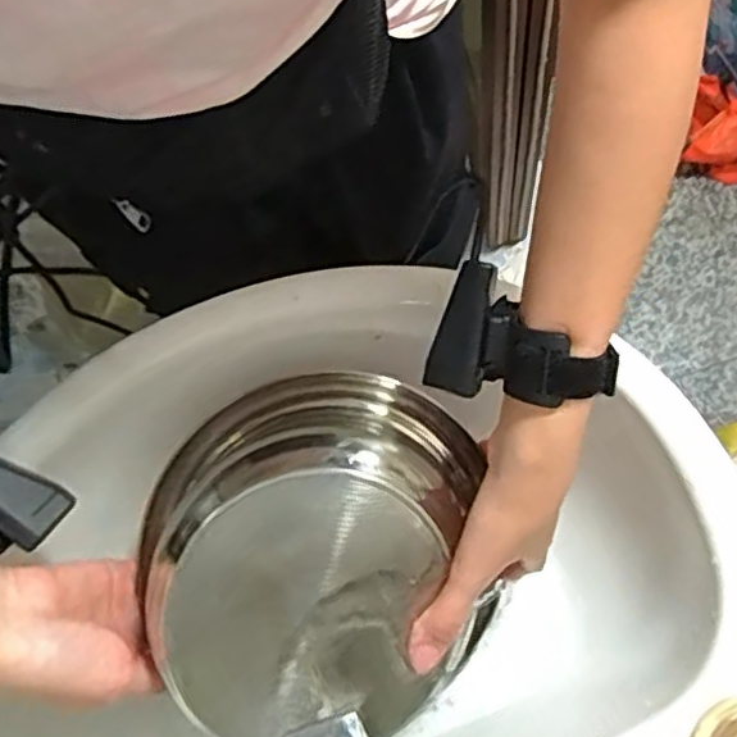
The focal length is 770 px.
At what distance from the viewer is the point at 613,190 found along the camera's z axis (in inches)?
11.97

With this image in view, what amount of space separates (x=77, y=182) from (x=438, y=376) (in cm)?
25.0

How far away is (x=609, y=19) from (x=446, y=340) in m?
0.184

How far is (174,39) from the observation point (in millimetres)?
345

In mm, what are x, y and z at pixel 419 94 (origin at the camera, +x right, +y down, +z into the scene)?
(39, -211, 570)

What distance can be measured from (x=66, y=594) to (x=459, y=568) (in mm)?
212

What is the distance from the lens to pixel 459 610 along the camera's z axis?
42.1 centimetres

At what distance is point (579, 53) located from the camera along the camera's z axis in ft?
0.965

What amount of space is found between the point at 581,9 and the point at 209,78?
20.4 cm

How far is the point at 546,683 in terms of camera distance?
553mm

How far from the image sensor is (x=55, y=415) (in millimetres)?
520

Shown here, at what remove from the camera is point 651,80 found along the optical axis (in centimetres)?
28.5

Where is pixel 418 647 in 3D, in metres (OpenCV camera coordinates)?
(0.032, 0.143, 0.440)

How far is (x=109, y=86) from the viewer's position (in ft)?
1.249

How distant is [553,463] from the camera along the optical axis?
373 millimetres

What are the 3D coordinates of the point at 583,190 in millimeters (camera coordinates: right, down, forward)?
(92, -76, 311)

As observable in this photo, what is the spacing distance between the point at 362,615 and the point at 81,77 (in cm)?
30.2
